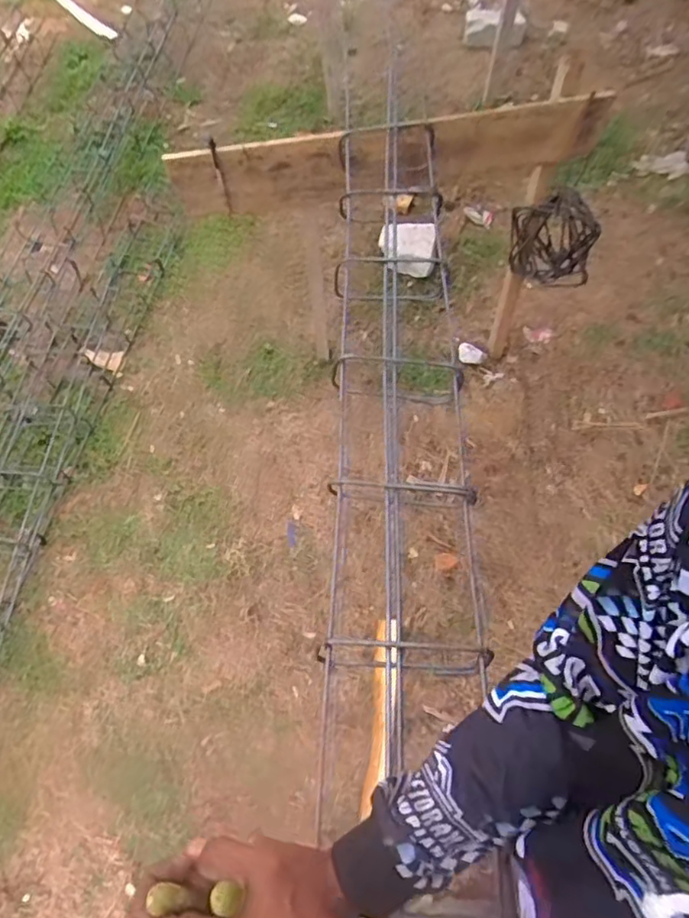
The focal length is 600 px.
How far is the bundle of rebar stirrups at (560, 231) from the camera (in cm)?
152.8
